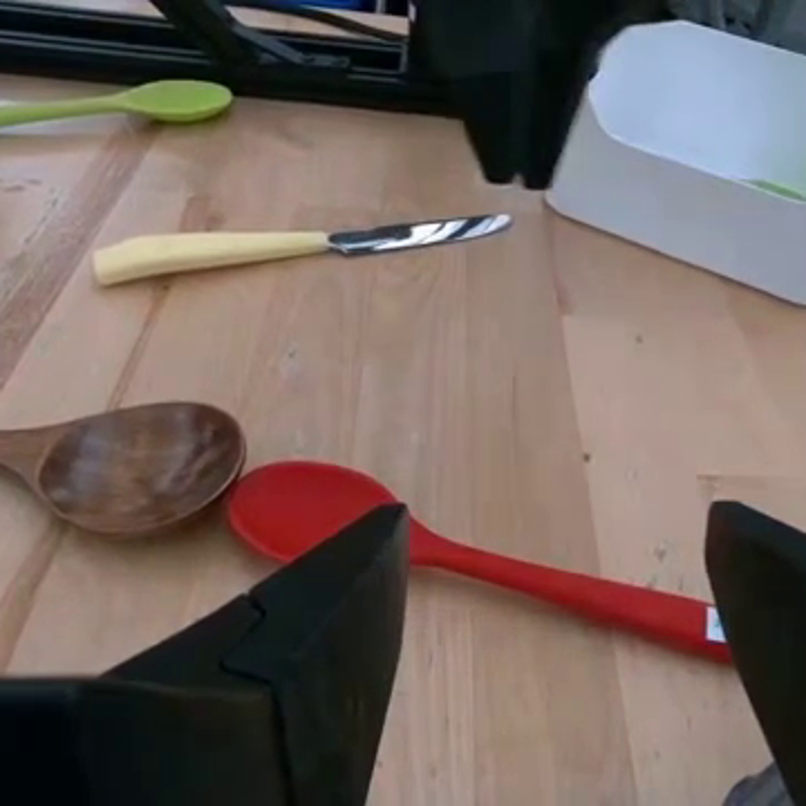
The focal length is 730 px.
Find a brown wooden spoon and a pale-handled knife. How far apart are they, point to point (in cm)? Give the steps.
Brown wooden spoon: at (126, 469), depth: about 24.8 cm
Pale-handled knife: at (151, 256), depth: about 33.9 cm
Gap in the image plane: about 9.8 cm
Depth gap = 33.9 - 24.8 = 9.1 cm
Total distance = sqrt(gap in the image plane^2 + depth gap^2) = sqrt(9.8^2 + 9.1^2) = 13.4 cm
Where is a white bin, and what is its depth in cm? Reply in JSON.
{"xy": [717, 113], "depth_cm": 46.8}
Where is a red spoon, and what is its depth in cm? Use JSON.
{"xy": [294, 500], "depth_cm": 25.2}
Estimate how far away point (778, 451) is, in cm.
31.3
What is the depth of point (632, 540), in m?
0.272
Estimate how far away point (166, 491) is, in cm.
24.2
